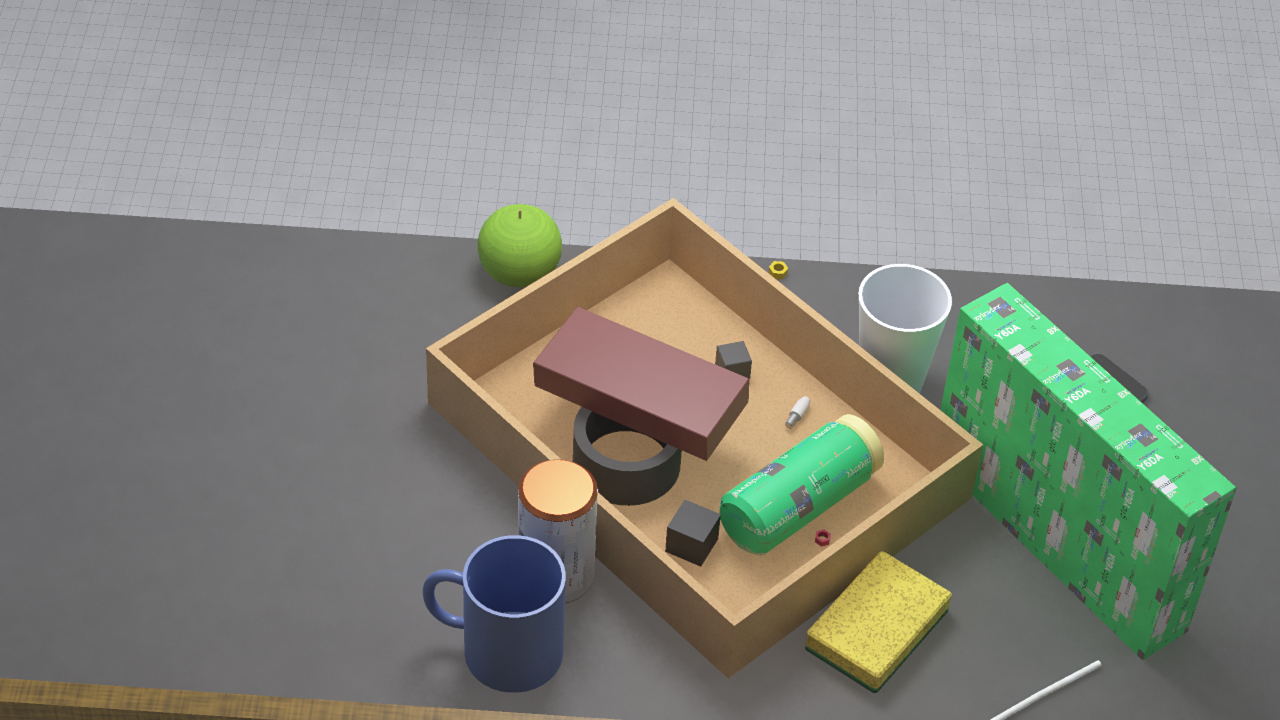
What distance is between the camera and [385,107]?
3.587m

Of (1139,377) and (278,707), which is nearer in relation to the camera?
(278,707)

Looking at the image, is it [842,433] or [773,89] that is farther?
[773,89]

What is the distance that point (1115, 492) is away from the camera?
2069 mm

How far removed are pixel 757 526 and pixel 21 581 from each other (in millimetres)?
630

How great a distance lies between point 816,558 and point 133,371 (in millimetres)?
666

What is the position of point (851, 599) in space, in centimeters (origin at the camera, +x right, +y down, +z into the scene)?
(18.0, 20.4, 214.4)

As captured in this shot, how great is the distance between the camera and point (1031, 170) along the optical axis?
3.553 meters

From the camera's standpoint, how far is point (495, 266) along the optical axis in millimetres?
2368

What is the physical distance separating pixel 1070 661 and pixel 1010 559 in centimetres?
11.5

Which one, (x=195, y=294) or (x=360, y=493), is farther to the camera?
(x=195, y=294)

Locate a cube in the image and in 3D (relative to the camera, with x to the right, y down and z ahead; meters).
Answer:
(692,533), at (0.045, 0.149, 2.170)

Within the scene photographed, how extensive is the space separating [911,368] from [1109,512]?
268mm

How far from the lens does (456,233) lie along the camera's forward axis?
11.234 ft

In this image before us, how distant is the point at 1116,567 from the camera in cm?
211.6

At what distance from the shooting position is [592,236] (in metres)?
3.431

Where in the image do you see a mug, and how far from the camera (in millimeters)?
(508, 589), 2124 millimeters

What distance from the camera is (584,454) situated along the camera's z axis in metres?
2.209

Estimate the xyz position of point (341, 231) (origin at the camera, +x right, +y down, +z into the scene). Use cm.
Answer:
(-29.0, -12.5, 245.0)
